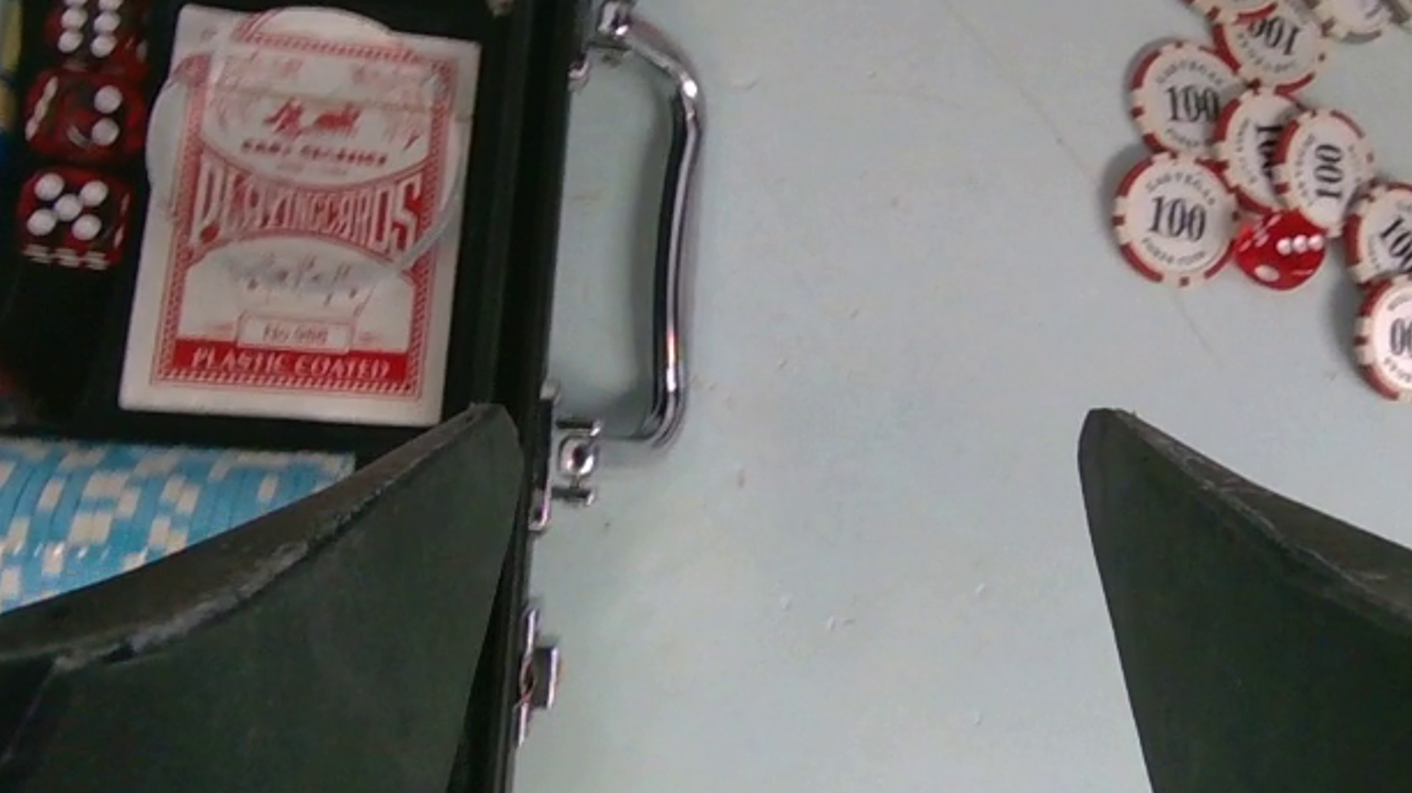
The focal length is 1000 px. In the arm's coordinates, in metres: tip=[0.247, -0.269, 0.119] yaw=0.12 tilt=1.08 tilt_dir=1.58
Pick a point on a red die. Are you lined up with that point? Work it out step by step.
Red die: pixel (74, 204)
Spot straight below the gripper: (704, 462)
Error right in the image ≈ -0.137 m
Error up in the image ≈ 0.052 m
Image right, in the arm's axes = (cos(yaw), sin(yaw)) = (cos(0.12), sin(0.12)) = (0.993, 0.120)
Image up, in the arm's axes = (-sin(yaw), cos(yaw)) = (-0.120, 0.993)
Move = error right × image right + error up × image up = -0.137 × (0.993, 0.120) + 0.052 × (-0.120, 0.993) = (-0.142, 0.035) m
New position = tip + move = (0.247, -0.269) + (-0.142, 0.035) = (0.105, -0.234) m
Distance to move = √((-0.142)² + 0.035²) = 0.146 m
Lined up (within 0.02 m)? 0.146 ≥ 0.02, so no
